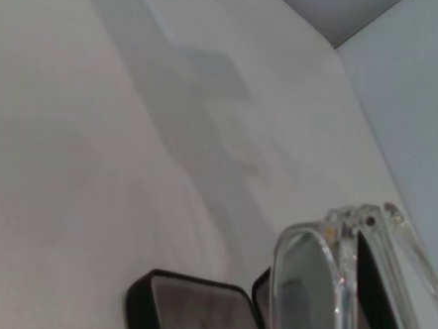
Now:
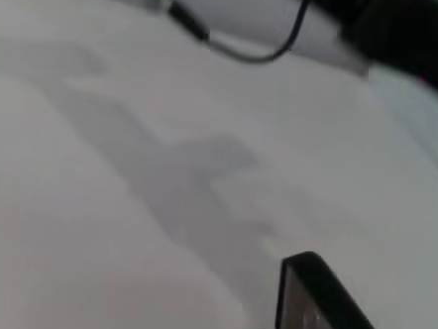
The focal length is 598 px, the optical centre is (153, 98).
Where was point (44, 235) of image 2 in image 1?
[22, 107]
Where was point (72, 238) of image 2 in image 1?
[53, 121]
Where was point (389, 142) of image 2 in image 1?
[346, 121]
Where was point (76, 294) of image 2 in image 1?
[49, 189]
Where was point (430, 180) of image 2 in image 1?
[374, 171]
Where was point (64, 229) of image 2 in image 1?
[46, 107]
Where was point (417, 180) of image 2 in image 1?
[364, 167]
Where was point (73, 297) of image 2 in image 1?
[46, 192]
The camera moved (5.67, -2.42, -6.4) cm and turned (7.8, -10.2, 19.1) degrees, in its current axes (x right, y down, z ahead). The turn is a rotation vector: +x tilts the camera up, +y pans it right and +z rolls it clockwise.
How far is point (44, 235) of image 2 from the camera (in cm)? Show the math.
Match in image 1: (22, 107)
Lens distortion: small
Without the rotation = (22, 107) rotated by (-7.8, 10.2, -19.1) degrees = (151, 212)
Shift in x = 151 - 44 = 107 px
Pixels from centre = 151 - 153 = -2 px
Depth = (focal length * move right - pixels from centre * move ahead) / shift = (598 * 5.67 - (-2) * (-6.4)) / 107 = (3390.66 - 12.8) / 107 = 3377.86 / 107 = 31.6 cm
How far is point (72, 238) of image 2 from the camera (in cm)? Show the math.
Match in image 1: (53, 121)
Lens distortion: small
Without the rotation = (53, 121) rotated by (-7.8, 10.2, -19.1) degrees = (184, 216)
Shift in x = 184 - 72 = 112 px
Pixels from centre = 184 - 153 = 31 px
Depth = (focal length * move right - pixels from centre * move ahead) / shift = (598 * 5.67 - 31 * (-6.4)) / 112 = (3390.66 - (-198.4)) / 112 = 3589.06 / 112 = 32.0 cm
